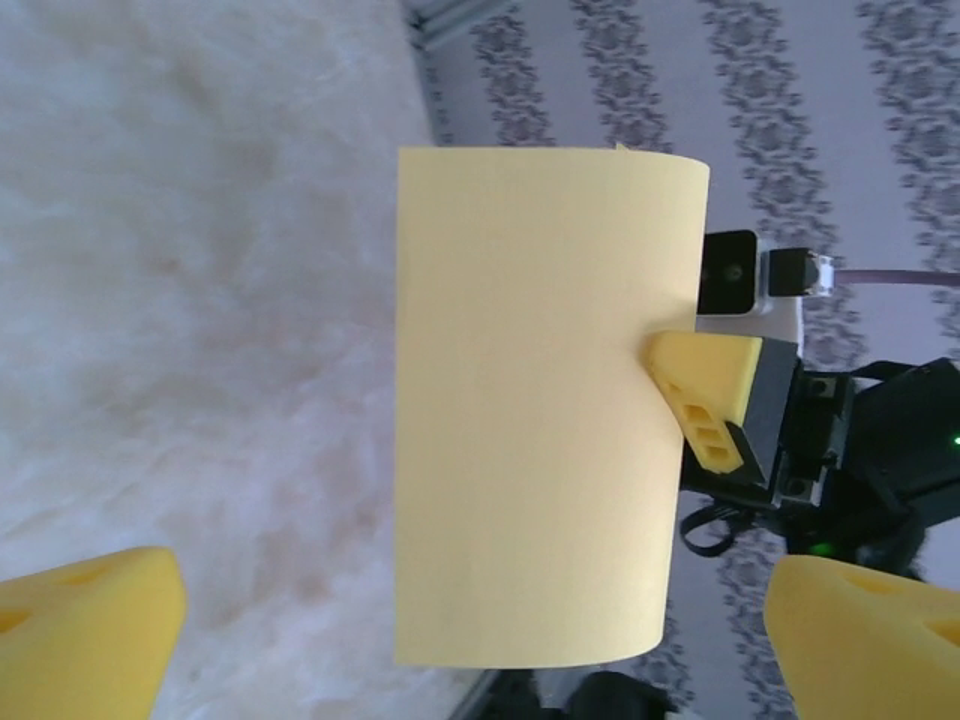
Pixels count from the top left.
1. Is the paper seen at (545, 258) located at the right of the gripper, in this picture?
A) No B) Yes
B) Yes
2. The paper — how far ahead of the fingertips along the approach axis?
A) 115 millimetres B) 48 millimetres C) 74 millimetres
A) 115 millimetres
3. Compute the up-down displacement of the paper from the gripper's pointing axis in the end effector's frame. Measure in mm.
up by 20 millimetres
